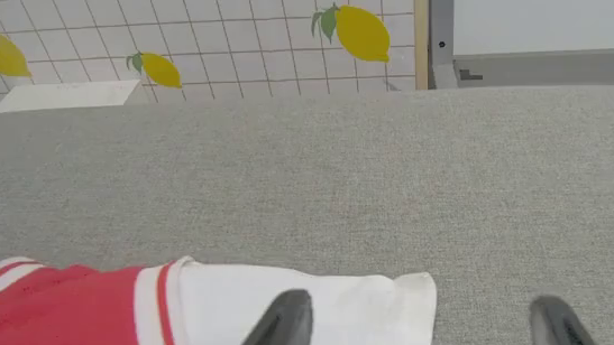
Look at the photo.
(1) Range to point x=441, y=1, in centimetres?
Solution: 100.0 cm
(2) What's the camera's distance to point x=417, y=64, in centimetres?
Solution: 91.0 cm
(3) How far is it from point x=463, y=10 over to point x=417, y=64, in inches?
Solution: 8.2 in
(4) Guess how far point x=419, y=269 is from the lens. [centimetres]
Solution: 25.6 cm
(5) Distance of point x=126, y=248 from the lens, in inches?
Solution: 11.9 in
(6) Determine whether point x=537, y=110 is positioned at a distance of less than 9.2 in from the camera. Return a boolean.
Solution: false
